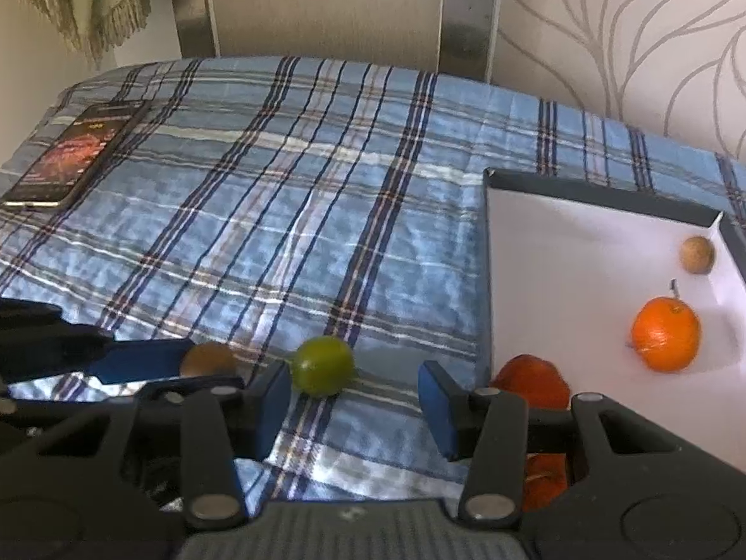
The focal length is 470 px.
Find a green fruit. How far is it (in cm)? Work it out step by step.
Pixel: (323, 363)
Edge pixels: (316, 337), (328, 395)
Span in pixels = √((328 - 316)² + (395 - 337)²) = 59 px
Actual span ≈ 2.6 cm
Distance from the camera = focal length × actual span / span in pixels = 470 × 2.6 / 59 = 20.7 cm
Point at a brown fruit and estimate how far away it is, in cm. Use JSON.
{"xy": [211, 357], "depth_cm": 19.6}
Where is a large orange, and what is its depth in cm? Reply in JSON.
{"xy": [667, 328], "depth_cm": 18.7}
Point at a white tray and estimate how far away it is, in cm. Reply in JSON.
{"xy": [576, 254], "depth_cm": 25.9}
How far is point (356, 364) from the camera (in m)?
0.22
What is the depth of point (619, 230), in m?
0.26
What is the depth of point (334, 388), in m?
0.20
